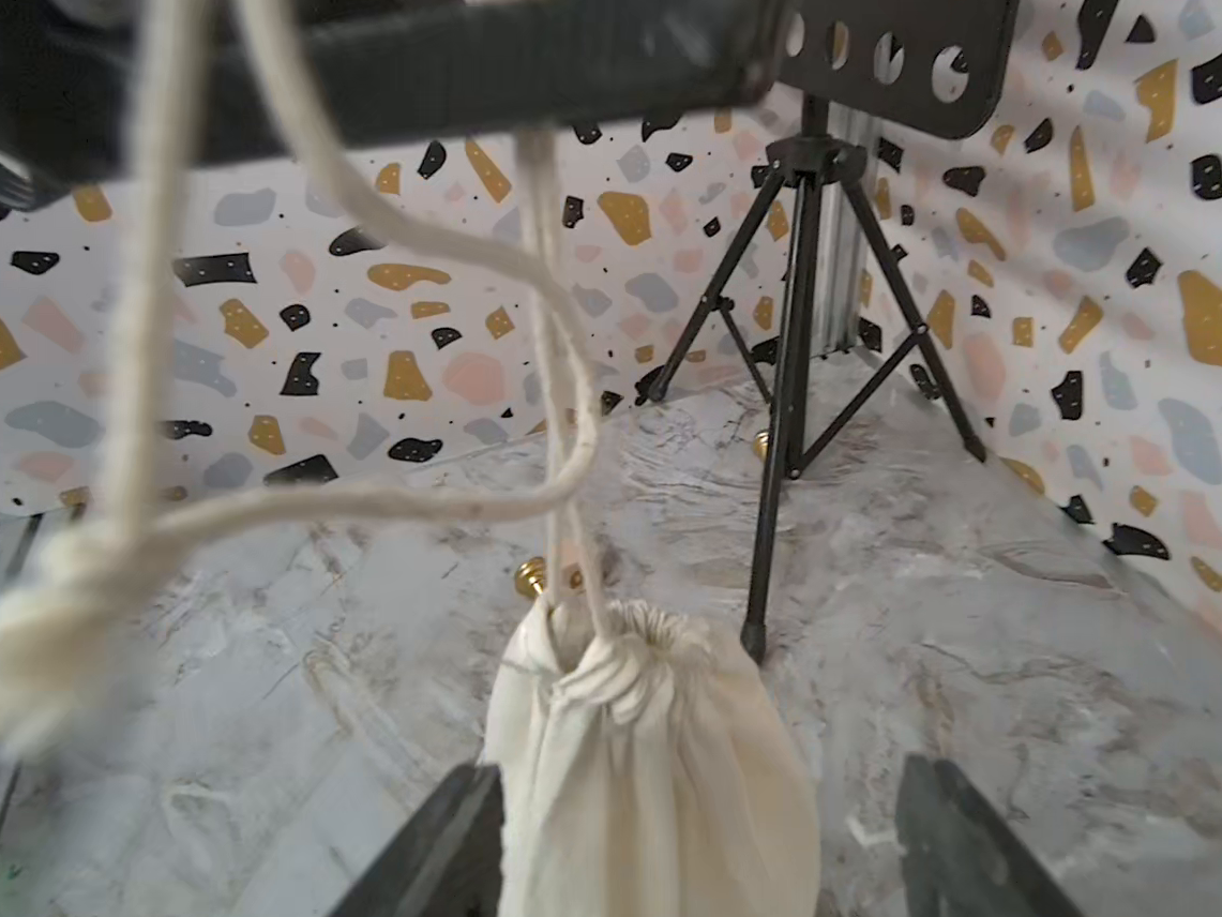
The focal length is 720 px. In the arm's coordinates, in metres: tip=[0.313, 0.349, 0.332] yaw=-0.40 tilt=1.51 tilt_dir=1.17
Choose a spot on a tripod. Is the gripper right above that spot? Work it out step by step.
Tripod: pixel (819, 161)
Spot straight below the gripper: below the picture
Offset right in the picture ~ 0.070 m
Offset up in the picture ~ 0.431 m
Picture right, in the arm's axes = (cos(yaw), sin(yaw)) = (cos(-0.40), sin(-0.40)) = (0.921, -0.389)
Picture up, in the arm's axes = (-sin(yaw), cos(yaw)) = (0.389, 0.921)
Move = offset right * picture right + offset up * picture up = 0.070 * (0.921, -0.389) + 0.431 * (0.389, 0.921) = (0.232, 0.370) m
Goal = tip + move = (0.313, 0.349) + (0.232, 0.370) = (0.545, 0.719) m
Distance to move = sqrt(0.232**2 + 0.370**2) = 0.437 m
Lined up (within 0.02 m)? 0.437 >= 0.02, so no
